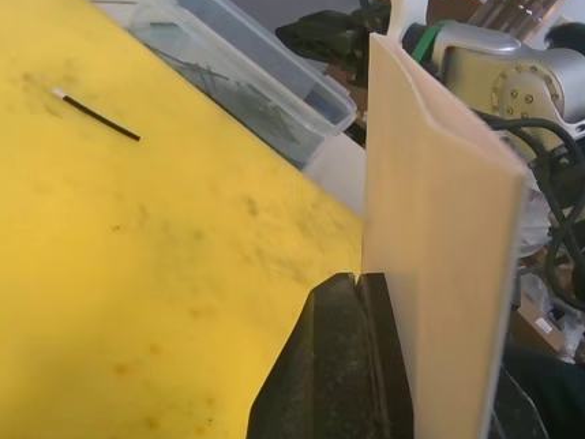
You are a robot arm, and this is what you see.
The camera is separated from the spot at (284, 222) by 0.362 m.
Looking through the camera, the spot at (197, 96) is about 0.436 m away.
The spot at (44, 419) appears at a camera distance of 0.172 m.
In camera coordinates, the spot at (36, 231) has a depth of 0.231 m.
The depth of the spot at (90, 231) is 0.250 m.
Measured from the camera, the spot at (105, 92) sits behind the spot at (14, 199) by 0.117 m.
